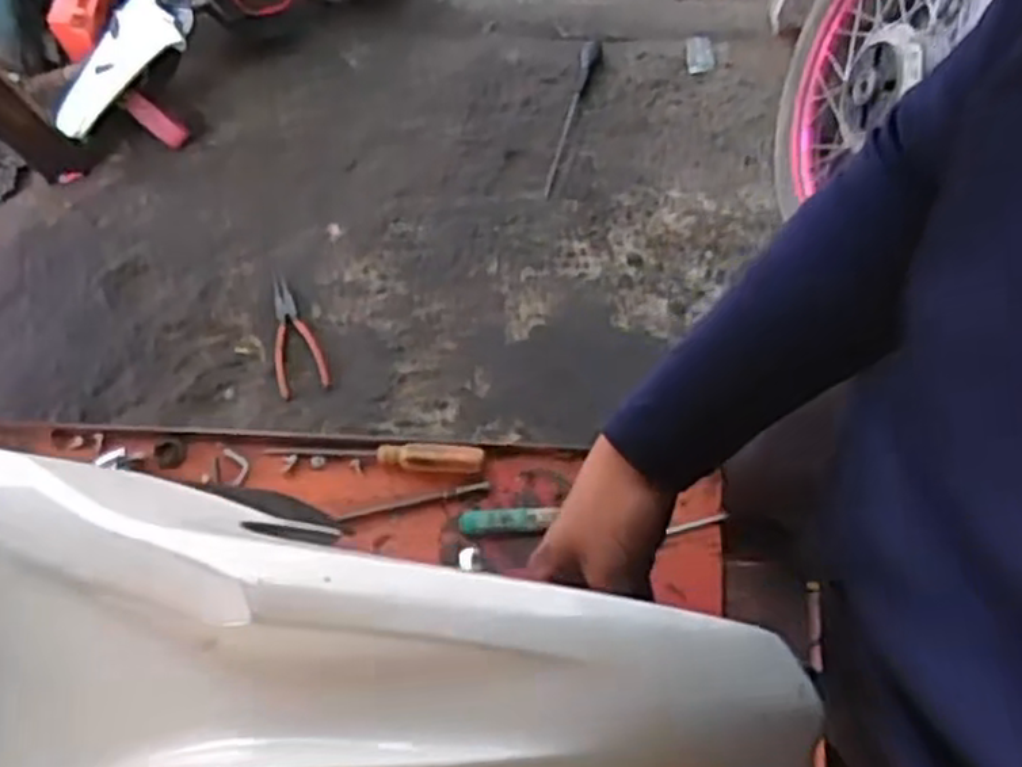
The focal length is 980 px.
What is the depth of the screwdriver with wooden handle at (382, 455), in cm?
105.7
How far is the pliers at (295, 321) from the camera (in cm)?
156.3
